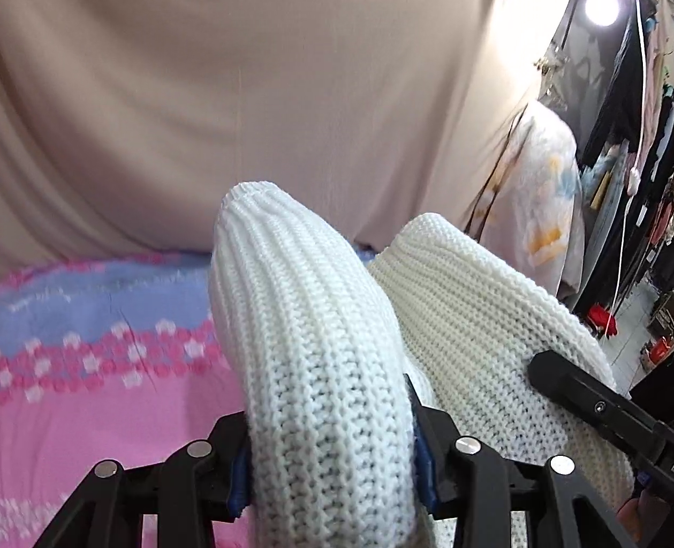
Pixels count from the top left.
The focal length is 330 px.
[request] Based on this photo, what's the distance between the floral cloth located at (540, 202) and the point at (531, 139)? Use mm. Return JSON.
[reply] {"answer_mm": 157}
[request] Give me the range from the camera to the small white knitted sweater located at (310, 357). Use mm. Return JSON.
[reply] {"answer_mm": 91}
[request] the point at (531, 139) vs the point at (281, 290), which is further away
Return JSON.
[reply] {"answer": "point at (531, 139)"}
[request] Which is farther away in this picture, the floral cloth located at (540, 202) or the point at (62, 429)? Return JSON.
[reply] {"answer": "floral cloth located at (540, 202)"}
